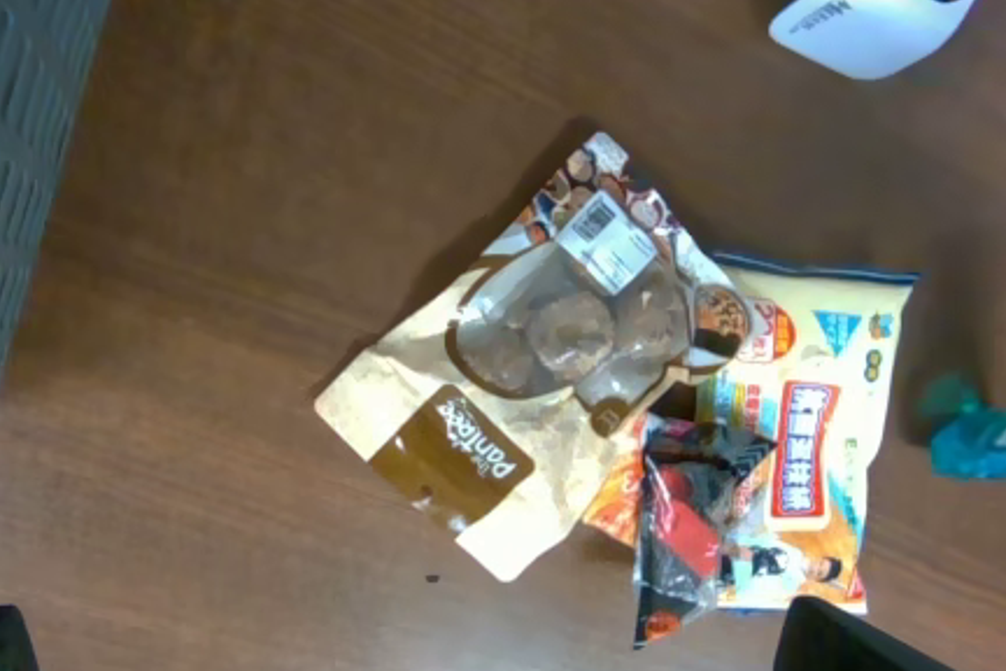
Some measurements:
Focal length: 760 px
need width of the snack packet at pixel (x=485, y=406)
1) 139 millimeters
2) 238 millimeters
1
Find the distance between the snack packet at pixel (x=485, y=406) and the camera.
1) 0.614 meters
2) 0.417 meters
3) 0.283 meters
2
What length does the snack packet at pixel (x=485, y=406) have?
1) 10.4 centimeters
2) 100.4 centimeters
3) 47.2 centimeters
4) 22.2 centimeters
4
